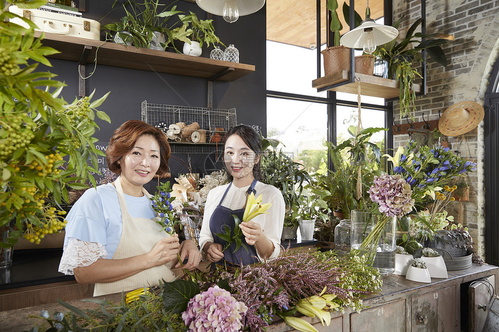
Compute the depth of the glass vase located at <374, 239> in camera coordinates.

Close to 1.529 metres.

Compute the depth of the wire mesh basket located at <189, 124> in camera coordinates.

Close to 2.591 metres.

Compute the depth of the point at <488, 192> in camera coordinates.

Close to 3.242 metres.

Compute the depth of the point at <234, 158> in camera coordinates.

Close to 1.757 metres.

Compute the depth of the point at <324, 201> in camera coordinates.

Close to 2.432 metres.

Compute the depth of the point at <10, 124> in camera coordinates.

Close to 0.856 metres.

